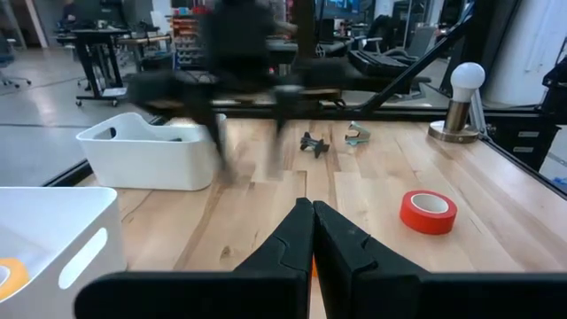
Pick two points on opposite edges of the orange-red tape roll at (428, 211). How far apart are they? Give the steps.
Physical size ≈ 5.7 cm
Edge pixels: (424, 232), (432, 191)
Size in the image = sqrt((432 - 424)^2 + (232 - 191)^2) = 42 px
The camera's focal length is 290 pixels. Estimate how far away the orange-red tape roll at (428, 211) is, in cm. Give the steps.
Distance from the camera = focal length * physical size / size in the image = 290 * 5.7 / 42 = 39.4 cm
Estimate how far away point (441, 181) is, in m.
0.488
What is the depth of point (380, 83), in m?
1.005
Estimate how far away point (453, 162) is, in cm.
54.8
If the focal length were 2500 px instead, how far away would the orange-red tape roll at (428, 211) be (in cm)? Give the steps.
Distance from the camera = focal length * physical size / size in the image = 2500 * 5.7 / 42 = 339.3 cm
